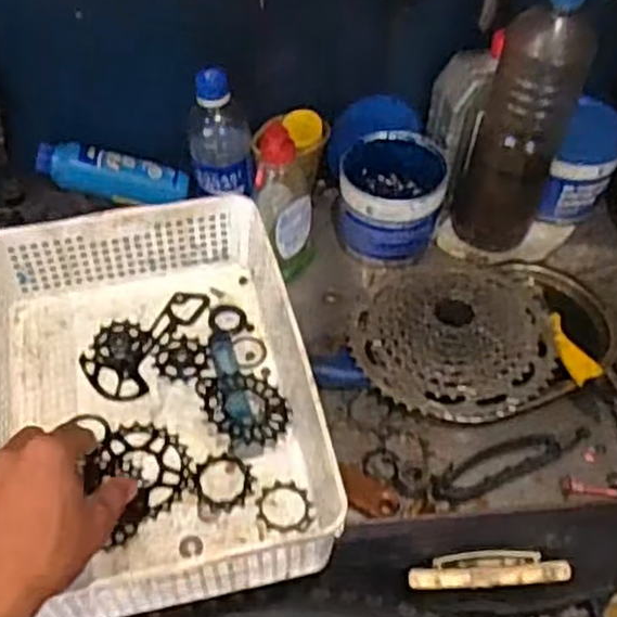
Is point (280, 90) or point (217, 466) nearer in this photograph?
point (217, 466)

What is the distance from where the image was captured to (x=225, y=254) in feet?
2.417

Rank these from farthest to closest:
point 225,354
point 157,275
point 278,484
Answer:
point 157,275, point 225,354, point 278,484

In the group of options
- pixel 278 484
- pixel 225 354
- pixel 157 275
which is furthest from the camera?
pixel 157 275

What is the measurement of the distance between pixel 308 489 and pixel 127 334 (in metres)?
0.217

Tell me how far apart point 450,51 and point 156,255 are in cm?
34.2

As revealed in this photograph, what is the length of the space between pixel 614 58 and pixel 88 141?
0.531m

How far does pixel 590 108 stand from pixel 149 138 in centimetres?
43.9

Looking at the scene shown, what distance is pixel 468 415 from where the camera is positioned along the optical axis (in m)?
0.651

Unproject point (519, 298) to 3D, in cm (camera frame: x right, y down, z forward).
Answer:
(18.8, -0.8, 71.7)

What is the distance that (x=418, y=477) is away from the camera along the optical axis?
62.3 cm

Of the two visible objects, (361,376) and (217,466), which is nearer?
(217,466)

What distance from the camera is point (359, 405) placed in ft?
2.244

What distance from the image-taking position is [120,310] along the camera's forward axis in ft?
2.327

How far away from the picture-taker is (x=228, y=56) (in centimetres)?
73.5

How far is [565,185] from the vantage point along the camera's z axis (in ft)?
2.639

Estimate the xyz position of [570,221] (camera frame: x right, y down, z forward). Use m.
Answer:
(0.267, -0.088, 0.827)

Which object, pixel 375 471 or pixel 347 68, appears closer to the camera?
pixel 375 471

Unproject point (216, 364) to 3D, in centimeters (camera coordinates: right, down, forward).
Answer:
(-7.8, 4.7, 66.1)

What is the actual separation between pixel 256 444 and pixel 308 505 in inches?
2.49

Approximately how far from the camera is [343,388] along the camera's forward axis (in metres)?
0.680

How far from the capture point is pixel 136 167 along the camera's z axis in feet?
2.628

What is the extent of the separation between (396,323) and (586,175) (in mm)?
259
